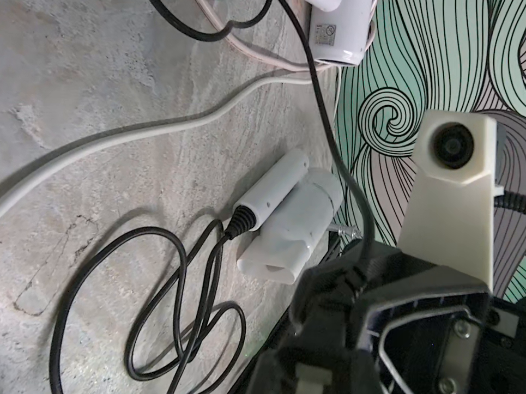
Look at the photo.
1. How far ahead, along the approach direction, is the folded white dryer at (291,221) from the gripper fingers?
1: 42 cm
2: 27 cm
2
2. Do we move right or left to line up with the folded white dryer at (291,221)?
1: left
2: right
1
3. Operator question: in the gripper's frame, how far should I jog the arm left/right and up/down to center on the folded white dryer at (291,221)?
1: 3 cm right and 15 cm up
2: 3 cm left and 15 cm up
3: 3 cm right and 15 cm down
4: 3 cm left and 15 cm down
4
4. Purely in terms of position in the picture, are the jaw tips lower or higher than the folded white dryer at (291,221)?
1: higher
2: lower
2
